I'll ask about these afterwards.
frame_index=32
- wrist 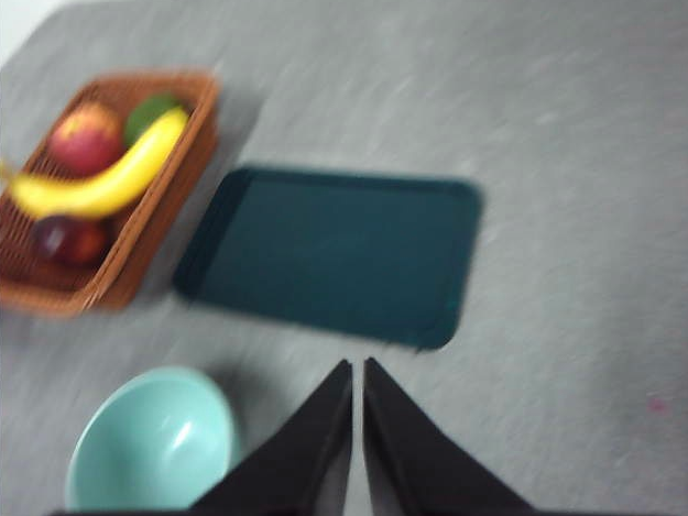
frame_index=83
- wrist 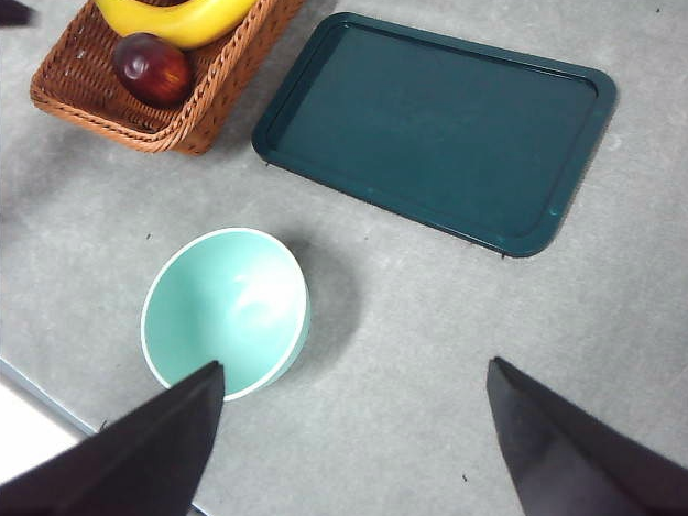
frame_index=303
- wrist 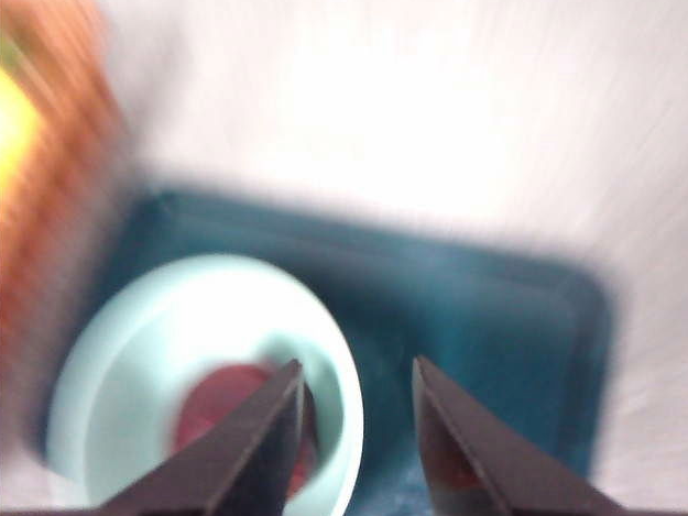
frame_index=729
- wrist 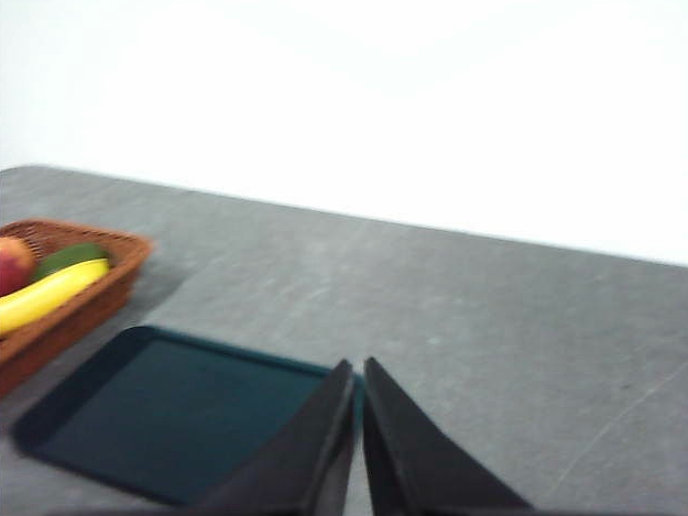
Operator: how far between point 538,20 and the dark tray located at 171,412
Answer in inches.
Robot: 23.3 in
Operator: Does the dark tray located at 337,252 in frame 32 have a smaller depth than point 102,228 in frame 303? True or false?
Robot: False
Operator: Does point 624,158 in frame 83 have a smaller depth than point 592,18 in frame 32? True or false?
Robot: True
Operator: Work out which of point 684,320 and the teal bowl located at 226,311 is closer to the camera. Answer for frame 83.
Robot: Point 684,320
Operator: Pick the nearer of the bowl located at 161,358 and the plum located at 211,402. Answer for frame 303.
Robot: The plum
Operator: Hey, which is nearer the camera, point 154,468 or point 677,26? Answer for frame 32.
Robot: Point 154,468
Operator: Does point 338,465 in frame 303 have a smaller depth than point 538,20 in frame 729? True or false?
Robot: True
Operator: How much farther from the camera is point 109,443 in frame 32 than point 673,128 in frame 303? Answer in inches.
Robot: 5.0 in
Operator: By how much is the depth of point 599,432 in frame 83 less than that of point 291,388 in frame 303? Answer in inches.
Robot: 0.8 in
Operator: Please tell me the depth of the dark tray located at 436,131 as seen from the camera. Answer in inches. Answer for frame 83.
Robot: 15.7 in
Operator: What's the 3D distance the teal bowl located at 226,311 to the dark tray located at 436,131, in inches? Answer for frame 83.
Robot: 8.7 in
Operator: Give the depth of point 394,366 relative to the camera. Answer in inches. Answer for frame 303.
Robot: 9.0 in
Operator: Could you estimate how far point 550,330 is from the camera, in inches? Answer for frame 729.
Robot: 21.5 in
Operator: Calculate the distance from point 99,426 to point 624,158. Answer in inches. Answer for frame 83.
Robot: 17.4 in
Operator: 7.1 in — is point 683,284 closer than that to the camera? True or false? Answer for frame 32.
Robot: False
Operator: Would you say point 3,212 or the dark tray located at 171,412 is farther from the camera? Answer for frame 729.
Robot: Point 3,212
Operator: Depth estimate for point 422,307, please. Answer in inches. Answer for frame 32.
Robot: 15.4 in
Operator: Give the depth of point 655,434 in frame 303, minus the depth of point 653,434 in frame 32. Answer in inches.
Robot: -4.3 in
